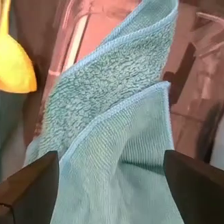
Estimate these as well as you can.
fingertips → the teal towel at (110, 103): 6.7 cm
